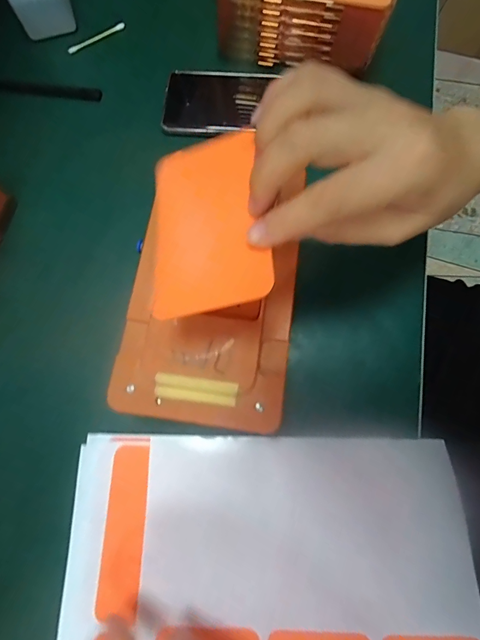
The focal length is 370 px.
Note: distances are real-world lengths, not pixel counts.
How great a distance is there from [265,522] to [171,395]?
11.9cm

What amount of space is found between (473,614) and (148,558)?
0.725 ft

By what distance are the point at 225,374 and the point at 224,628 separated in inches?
6.86

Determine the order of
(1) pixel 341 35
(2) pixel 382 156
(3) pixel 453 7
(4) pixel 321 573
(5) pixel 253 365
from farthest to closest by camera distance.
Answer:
(3) pixel 453 7, (1) pixel 341 35, (4) pixel 321 573, (5) pixel 253 365, (2) pixel 382 156

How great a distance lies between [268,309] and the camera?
25.9 cm

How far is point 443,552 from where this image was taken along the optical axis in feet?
0.940

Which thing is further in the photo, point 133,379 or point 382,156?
point 133,379

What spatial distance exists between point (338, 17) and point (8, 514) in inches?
22.58

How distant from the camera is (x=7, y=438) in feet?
1.462

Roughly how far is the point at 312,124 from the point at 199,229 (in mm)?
87

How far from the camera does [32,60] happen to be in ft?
1.263

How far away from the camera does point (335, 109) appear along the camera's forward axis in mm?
153

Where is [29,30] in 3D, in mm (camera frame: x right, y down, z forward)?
(-231, -320, 377)

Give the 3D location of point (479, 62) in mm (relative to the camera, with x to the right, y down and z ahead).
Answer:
(892, -962, 1250)

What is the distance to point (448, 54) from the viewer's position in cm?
124.6

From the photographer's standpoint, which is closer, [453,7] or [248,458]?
[248,458]

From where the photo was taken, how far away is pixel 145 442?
0.305 metres

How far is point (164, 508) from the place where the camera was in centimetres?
28.6

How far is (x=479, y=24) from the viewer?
111.2 cm

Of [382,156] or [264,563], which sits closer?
[382,156]

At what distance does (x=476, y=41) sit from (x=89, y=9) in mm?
1430

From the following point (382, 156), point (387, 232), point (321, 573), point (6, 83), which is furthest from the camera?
point (6, 83)

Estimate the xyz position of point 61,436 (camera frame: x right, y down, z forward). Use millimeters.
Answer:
(-213, 134, 477)
